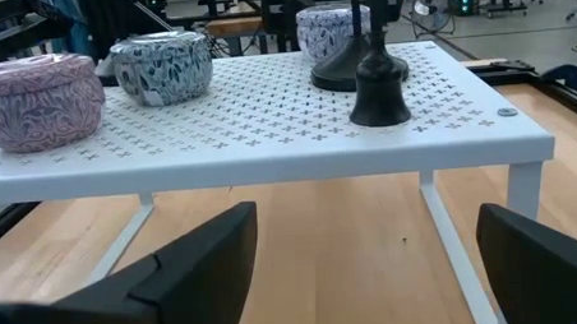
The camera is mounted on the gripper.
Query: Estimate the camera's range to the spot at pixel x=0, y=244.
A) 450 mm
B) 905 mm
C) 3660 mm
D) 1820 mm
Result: A
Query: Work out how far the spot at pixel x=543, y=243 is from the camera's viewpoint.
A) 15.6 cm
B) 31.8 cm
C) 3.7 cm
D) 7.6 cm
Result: D
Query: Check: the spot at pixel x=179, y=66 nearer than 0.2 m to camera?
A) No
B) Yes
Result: A
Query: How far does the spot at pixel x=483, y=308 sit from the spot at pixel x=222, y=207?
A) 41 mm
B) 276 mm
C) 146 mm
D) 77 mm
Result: B
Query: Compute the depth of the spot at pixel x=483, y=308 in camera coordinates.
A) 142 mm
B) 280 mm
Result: B
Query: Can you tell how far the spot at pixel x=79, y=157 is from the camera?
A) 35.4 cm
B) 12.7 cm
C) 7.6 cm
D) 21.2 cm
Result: D
